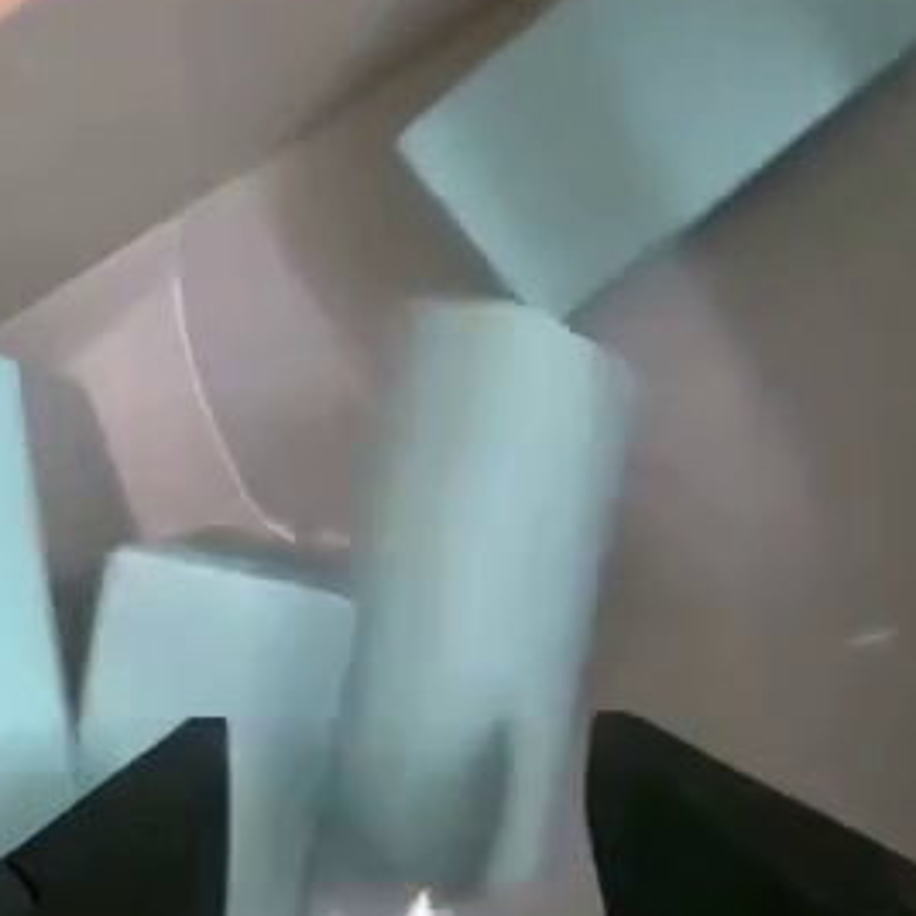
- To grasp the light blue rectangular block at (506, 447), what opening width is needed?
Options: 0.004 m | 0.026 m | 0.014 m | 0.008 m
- 0.026 m
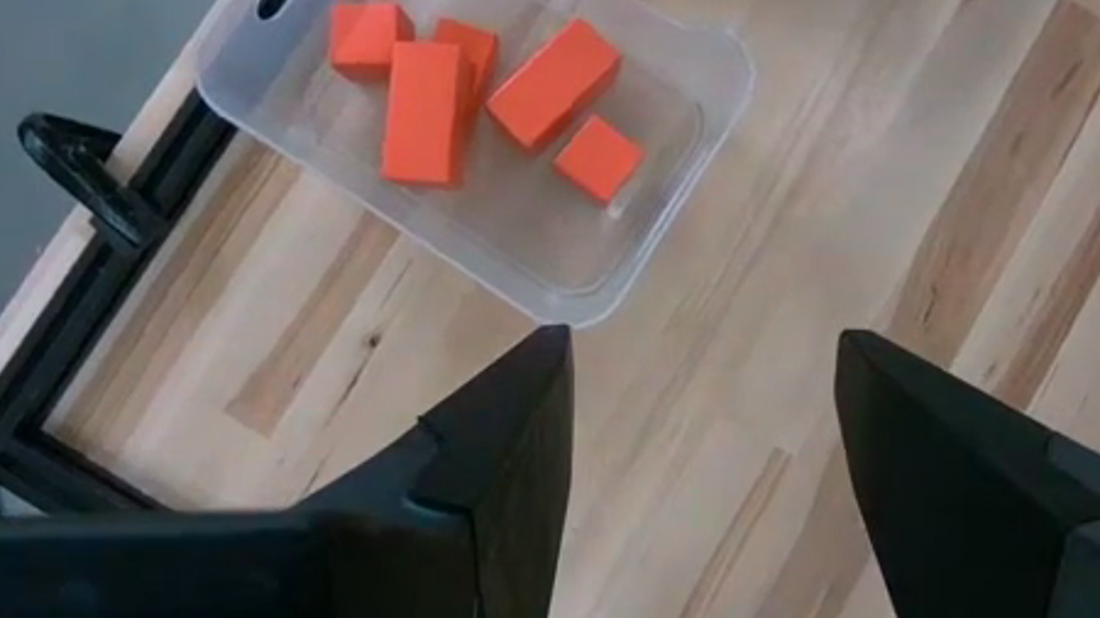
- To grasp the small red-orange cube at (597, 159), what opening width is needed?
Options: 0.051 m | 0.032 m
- 0.032 m
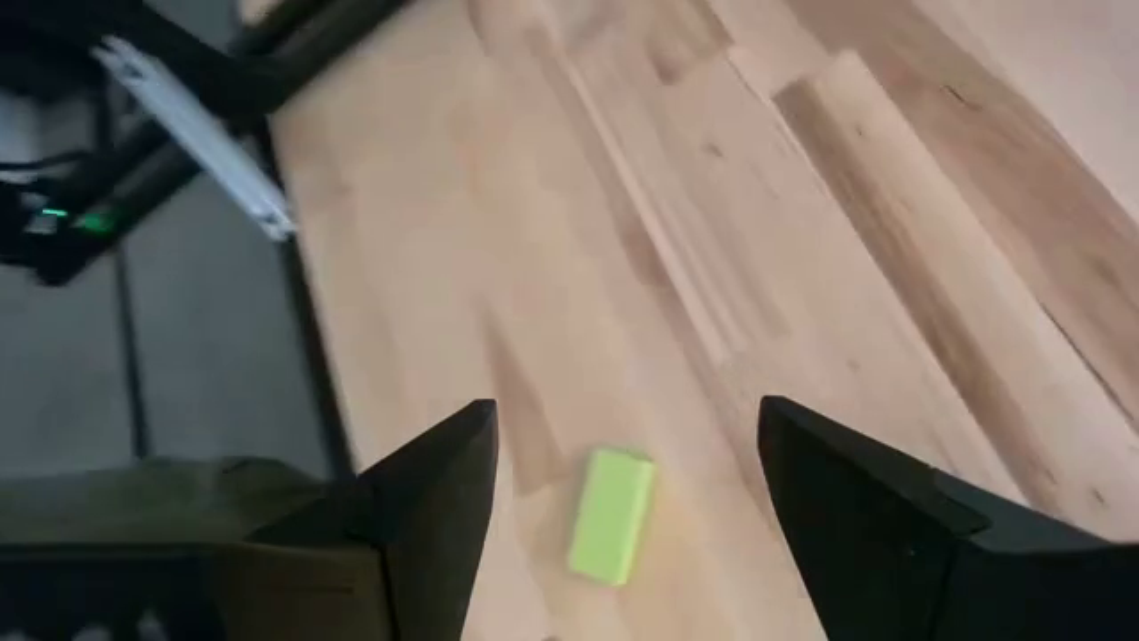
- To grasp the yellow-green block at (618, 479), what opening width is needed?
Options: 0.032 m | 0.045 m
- 0.032 m
